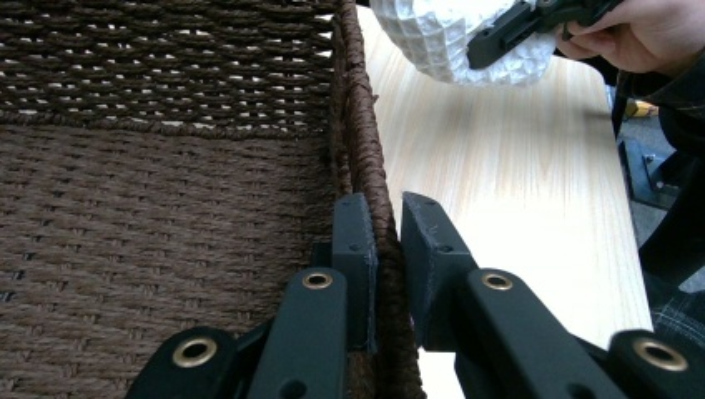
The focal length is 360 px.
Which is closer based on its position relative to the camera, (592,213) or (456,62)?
(456,62)

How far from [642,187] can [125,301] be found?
1.539m

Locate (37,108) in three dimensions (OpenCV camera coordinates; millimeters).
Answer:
(-227, -66, 258)

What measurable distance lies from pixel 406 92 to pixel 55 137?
0.285 meters

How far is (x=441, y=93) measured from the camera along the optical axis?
34.9cm

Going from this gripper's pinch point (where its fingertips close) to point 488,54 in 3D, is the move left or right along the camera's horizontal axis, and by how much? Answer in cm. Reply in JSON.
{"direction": "right", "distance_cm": 7.1}

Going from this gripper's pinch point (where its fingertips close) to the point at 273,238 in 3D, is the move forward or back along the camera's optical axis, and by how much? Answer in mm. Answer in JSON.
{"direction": "forward", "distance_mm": 115}

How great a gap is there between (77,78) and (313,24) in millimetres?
167

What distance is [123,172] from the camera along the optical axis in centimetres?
24.5

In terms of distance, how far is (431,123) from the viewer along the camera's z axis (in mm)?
322

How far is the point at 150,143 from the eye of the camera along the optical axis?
0.259 meters

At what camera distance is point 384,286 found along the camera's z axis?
90mm

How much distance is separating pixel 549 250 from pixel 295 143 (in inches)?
7.78

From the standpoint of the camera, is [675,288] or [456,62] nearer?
[456,62]

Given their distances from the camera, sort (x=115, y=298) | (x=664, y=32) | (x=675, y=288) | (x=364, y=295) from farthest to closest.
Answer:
(x=675, y=288)
(x=664, y=32)
(x=115, y=298)
(x=364, y=295)

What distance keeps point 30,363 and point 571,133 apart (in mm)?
418

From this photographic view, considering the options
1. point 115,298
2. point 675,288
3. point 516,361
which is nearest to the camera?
point 516,361

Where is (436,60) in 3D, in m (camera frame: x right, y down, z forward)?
(0.051, -0.085, 0.220)

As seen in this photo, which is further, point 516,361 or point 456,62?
point 456,62

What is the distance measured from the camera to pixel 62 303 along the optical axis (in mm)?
195

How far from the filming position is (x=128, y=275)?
207 millimetres

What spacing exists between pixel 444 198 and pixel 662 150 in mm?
1582

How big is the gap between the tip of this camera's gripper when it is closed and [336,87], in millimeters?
121

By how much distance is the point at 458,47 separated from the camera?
21.3 cm

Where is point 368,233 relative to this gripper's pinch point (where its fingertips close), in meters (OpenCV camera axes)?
(-0.006, 0.001, -0.026)

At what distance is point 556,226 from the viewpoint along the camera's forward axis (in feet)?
0.869

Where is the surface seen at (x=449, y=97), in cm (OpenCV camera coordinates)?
(9.4, -9.9, 34.8)
